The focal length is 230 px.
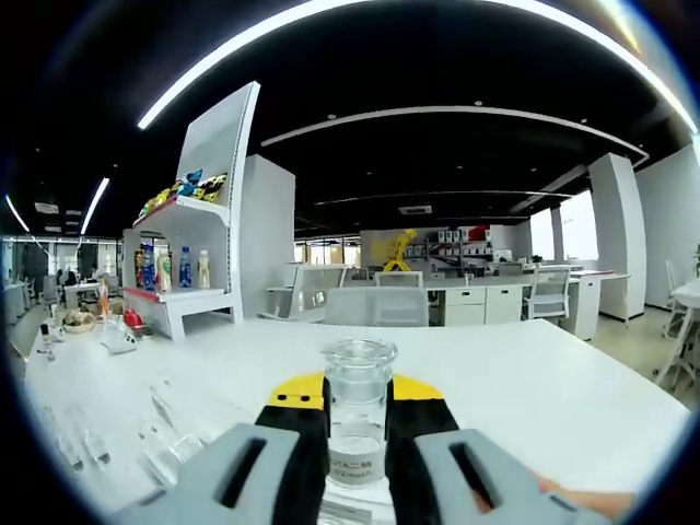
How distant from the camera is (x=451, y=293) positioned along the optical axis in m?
2.058

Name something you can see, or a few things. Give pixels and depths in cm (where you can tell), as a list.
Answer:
- clear labelled bottle (358, 421)
- rack (164, 432)
- shelf (202, 252): 88.3 cm

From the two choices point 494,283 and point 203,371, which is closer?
point 203,371

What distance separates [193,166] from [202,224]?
1.691 feet

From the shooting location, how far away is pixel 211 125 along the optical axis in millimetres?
1027

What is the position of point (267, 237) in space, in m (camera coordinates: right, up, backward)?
(-1.267, 0.354, -2.993)

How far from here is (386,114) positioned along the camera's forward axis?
2250 millimetres

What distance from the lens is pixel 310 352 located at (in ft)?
2.105

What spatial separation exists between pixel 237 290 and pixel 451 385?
951 millimetres

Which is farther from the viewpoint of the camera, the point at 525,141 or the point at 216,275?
the point at 525,141

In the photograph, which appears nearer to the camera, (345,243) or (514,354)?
(514,354)

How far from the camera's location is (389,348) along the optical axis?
11.0 centimetres

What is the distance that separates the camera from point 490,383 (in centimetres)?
38.1

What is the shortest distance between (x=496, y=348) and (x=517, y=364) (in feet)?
0.416

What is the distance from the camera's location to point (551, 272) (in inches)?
67.55

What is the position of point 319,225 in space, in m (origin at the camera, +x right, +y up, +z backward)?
(-0.926, 0.883, -5.310)

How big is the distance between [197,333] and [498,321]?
2.322 m

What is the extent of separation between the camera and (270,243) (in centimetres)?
305.3
